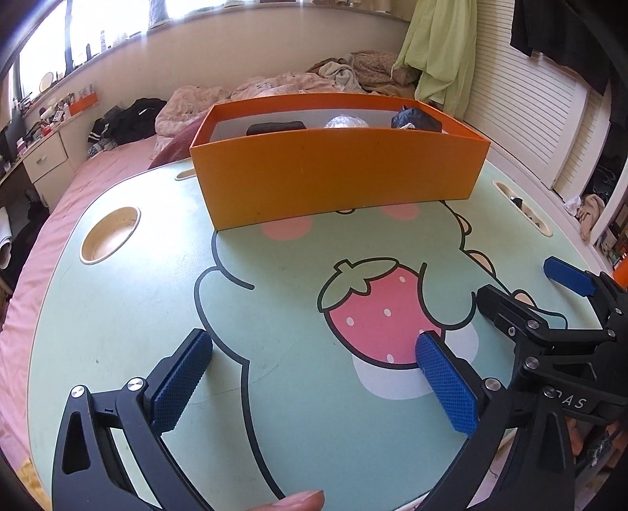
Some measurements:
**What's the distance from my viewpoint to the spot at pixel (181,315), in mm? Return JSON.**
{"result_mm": 124}

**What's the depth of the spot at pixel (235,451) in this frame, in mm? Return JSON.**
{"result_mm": 79}

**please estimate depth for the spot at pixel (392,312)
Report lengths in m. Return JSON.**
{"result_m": 0.126}

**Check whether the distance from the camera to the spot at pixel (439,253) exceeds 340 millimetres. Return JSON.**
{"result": false}

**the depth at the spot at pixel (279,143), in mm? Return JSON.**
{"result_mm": 125}

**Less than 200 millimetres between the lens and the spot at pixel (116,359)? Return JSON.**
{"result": true}

